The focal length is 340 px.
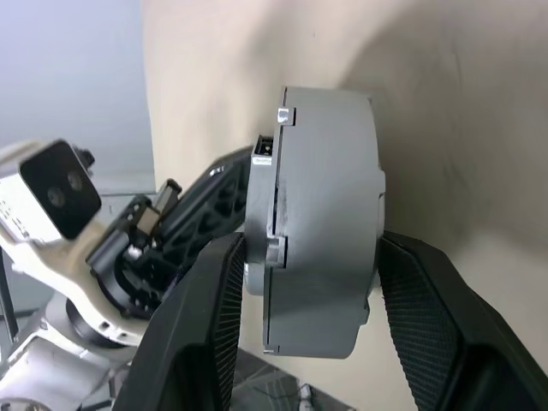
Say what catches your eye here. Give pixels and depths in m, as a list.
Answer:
- thinner grey disc (260, 197): 0.095 m
- deep drum (330, 171): 0.086 m

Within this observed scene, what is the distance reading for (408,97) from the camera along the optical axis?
4.61 inches

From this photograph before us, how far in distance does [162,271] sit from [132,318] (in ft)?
0.09

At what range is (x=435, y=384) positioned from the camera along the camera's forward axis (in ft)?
0.22

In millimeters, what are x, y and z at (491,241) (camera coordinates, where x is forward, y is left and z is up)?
(97, -65, -10)

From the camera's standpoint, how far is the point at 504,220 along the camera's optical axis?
0.309 feet

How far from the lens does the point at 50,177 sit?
0.465ft

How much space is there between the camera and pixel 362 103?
101 mm

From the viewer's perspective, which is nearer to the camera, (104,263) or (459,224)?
(459,224)

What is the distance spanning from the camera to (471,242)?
4.01 inches

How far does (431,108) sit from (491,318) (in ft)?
0.23

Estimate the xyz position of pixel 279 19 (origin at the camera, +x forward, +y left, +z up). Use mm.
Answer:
(190, -6, 106)

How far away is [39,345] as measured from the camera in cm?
17.3

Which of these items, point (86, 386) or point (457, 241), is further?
point (86, 386)

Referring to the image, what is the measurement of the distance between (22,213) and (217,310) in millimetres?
117

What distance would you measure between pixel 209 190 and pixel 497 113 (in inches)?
4.01

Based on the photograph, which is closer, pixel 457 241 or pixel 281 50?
pixel 457 241

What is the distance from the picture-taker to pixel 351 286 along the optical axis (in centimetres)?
8.5
